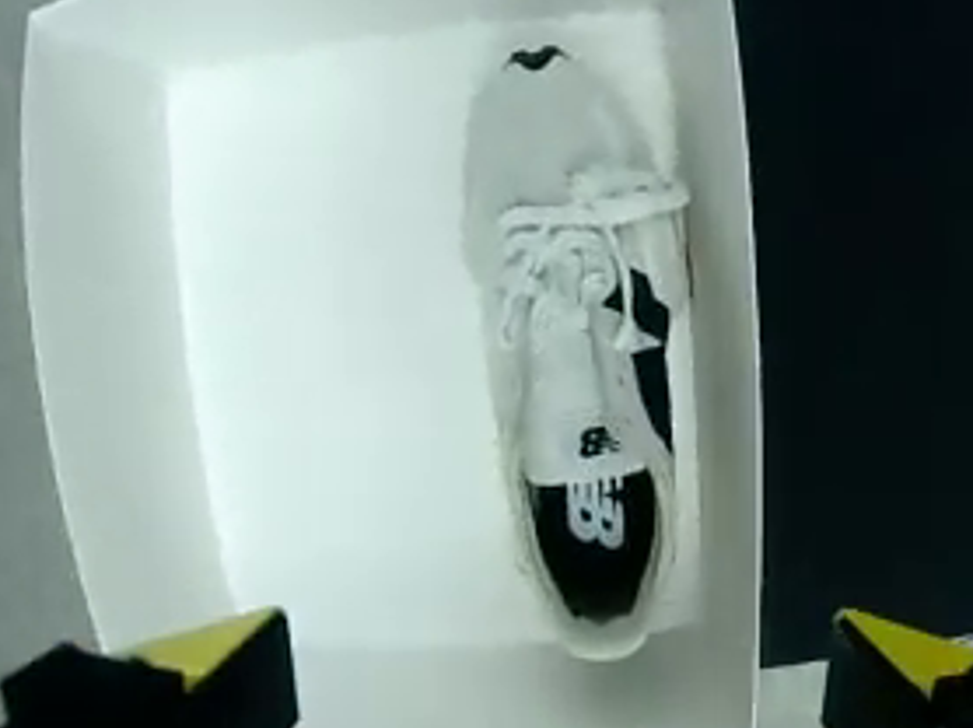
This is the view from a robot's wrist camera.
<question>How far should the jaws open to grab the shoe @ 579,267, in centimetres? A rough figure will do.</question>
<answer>Something like 8 cm.</answer>
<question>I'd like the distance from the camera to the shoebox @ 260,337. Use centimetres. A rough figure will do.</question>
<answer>Somewhere near 40 cm.</answer>
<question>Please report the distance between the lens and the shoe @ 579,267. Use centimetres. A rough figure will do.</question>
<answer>The depth is 32 cm.</answer>
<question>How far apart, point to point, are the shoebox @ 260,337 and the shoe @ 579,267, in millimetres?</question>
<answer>199 mm</answer>
